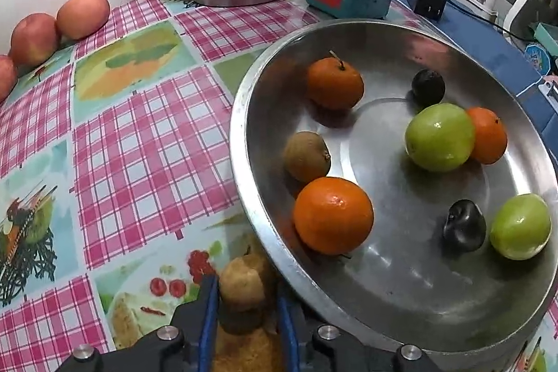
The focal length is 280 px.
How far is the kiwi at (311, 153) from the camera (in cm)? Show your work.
Physical size ~ 2.4 cm
Endpoints: (284, 165), (327, 147)
Size in the image = sqrt((327 - 284)**2 + (165 - 147)**2) = 47 px
Depth = focal length * physical size / size in the image = 280 * 2.4 / 47 = 14.3 cm
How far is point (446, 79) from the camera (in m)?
0.164
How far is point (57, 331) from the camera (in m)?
0.130
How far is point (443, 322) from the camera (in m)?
0.105
